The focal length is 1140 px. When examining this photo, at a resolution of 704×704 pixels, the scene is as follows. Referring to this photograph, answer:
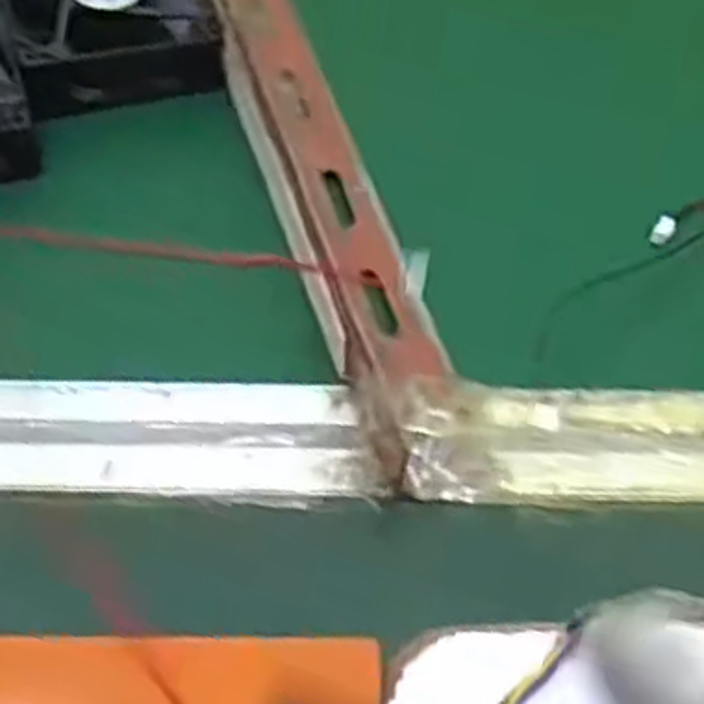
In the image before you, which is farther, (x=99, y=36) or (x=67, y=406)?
(x=99, y=36)

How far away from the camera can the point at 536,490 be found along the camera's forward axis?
0.363 metres

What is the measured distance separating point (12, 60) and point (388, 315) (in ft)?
0.586

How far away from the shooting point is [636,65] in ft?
1.875

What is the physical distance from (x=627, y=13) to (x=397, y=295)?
243 millimetres

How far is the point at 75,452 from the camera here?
36.6 centimetres

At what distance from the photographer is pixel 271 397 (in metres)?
0.381

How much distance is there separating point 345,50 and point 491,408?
0.236 metres

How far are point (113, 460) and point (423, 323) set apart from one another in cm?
11.7

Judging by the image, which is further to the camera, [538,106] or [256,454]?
[538,106]

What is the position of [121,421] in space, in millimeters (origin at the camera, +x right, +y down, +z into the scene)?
(-76, 23, 373)

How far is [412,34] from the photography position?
558 mm

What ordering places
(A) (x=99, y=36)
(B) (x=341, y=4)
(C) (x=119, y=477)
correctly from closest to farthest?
(C) (x=119, y=477) < (A) (x=99, y=36) < (B) (x=341, y=4)

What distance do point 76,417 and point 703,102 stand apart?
35.4 centimetres

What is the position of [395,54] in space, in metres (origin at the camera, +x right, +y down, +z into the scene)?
(0.020, -0.139, 0.556)

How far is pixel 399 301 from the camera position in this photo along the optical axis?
40.8 centimetres

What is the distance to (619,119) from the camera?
573mm

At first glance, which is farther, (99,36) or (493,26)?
(493,26)

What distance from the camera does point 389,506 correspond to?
1.191 feet

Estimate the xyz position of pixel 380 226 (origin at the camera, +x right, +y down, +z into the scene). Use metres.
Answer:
(0.010, -0.045, 0.429)

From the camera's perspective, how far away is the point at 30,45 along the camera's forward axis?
17.61 inches

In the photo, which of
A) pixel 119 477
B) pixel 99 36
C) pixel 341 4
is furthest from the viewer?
pixel 341 4

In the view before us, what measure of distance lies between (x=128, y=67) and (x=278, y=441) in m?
0.174
